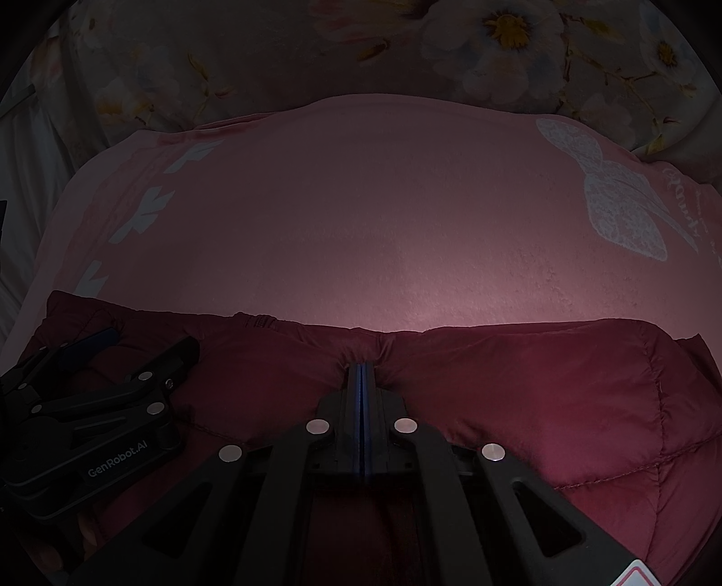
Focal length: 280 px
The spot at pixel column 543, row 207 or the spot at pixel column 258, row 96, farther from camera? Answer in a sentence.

I think the spot at pixel column 258, row 96.

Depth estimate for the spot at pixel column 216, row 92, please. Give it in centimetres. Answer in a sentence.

It's roughly 32.8 centimetres from the lens.

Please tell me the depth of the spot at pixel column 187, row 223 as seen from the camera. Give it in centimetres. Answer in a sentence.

It's roughly 24.3 centimetres from the lens.

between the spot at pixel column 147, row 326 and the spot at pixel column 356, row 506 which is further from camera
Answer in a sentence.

The spot at pixel column 147, row 326 is the farther one.

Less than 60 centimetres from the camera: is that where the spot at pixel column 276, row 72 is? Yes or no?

yes

